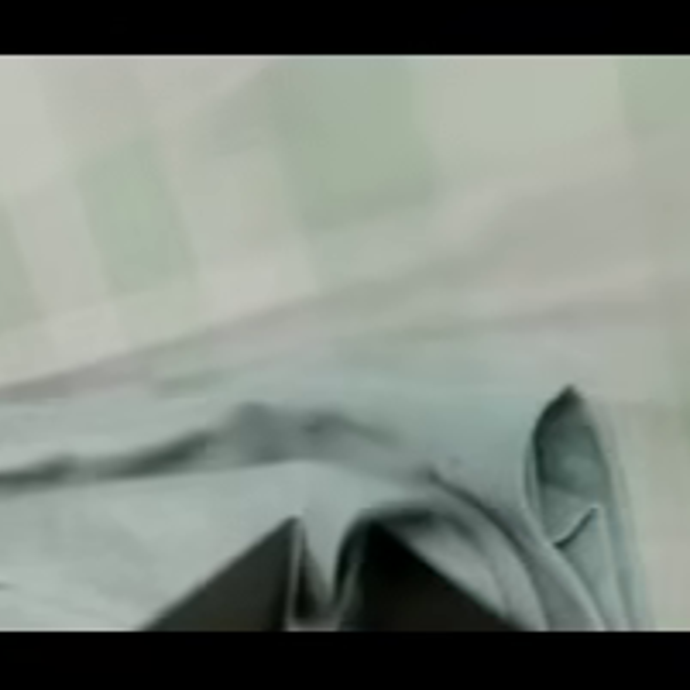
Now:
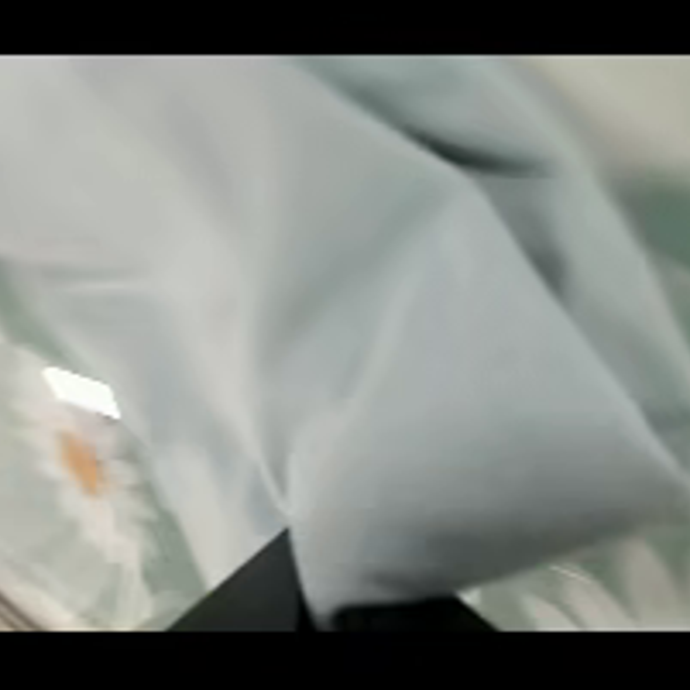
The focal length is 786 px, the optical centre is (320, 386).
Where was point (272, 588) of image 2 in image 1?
on the gripper
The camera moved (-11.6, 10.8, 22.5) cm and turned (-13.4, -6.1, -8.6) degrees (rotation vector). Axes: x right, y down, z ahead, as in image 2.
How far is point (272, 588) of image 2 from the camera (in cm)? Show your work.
In image 1: it moves with the camera, so can't triangulate
Depth by eye ≈ 14.8 cm
